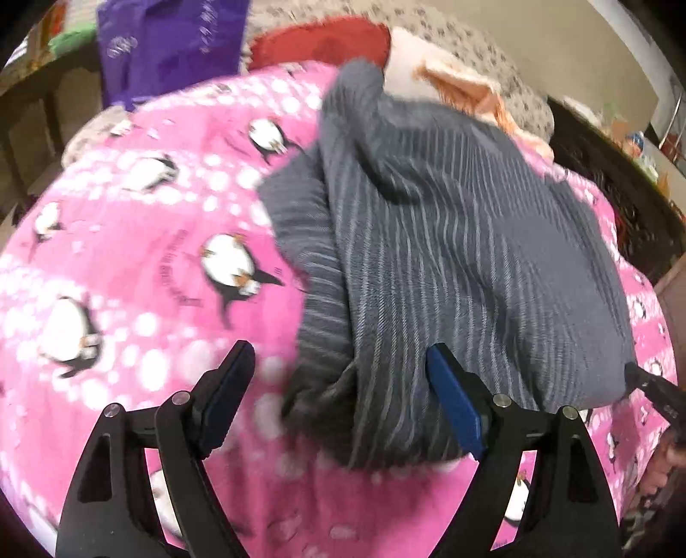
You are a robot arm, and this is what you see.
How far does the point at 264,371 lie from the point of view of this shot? 12.0 cm
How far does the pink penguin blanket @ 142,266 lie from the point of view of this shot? 12.6 cm
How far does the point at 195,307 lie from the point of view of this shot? 12.6 cm
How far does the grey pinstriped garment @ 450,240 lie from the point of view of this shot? 14.1 cm
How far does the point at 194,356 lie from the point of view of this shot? 11.3 cm
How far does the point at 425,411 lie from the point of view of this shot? 10.5 cm
